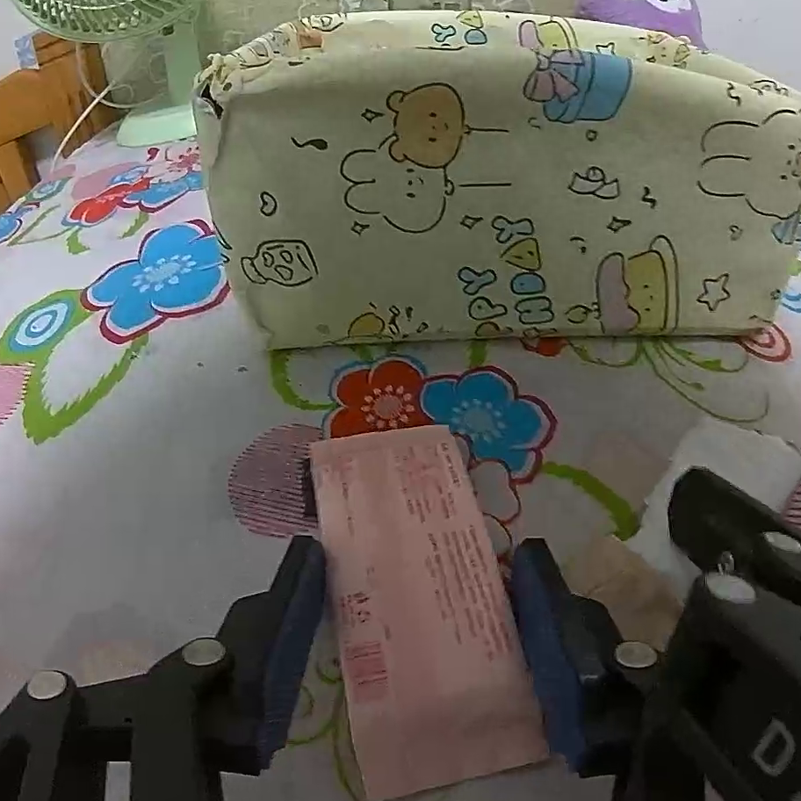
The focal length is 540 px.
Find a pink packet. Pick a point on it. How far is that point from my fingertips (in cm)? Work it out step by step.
Where the fingertips would meet: at (411, 552), depth ≈ 13.1 cm
Pink packet: at (443, 706), depth ≈ 9.8 cm
Ahead = object depth - fingertip depth = 9.8 - 13.1 = -3.3 cm
Right of the fingertips ≈ 0.6 cm
Down from the fingertips ≈ 2.5 cm
Total distance = √(ahead² + right² + down²) = √((-3.3)² + 0.6² + 2.5²) = 4.2 cm
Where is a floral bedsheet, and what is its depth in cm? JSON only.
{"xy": [62, 469], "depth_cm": 15.2}
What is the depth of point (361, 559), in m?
0.119
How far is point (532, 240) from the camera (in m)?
0.150
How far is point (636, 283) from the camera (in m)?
0.161
